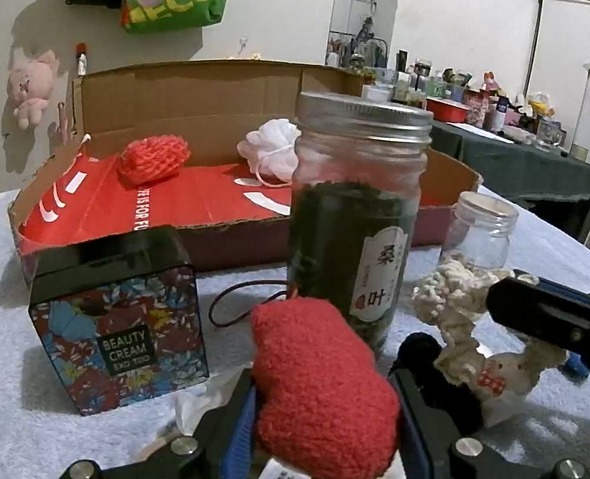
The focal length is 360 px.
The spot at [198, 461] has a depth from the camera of three inches.
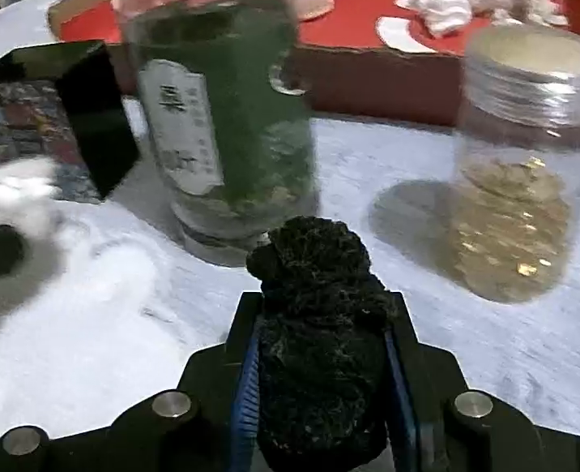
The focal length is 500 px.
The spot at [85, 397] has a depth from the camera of six inches.
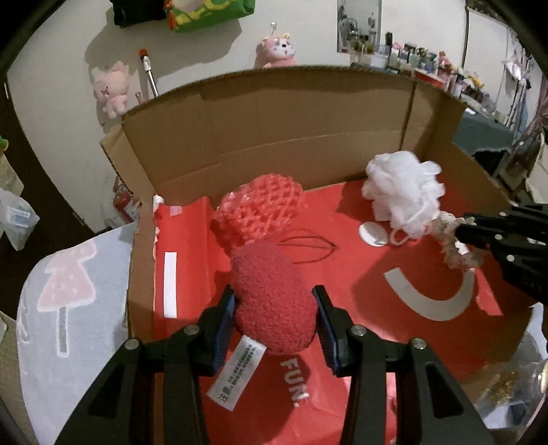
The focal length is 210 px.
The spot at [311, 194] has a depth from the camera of nine inches.
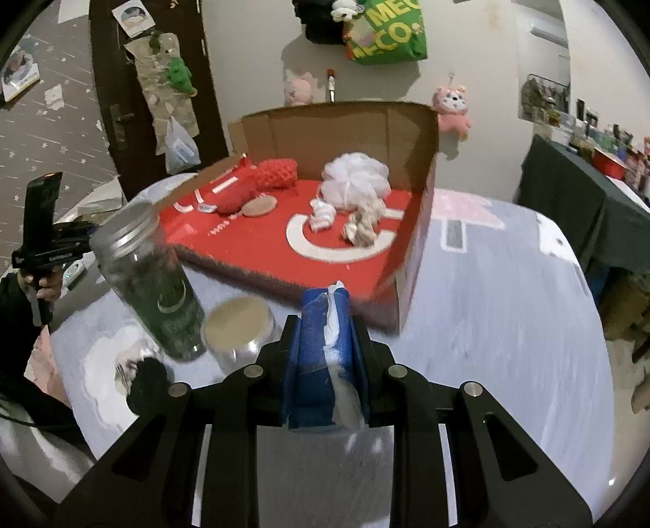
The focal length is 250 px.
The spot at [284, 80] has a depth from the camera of forty-four inches.
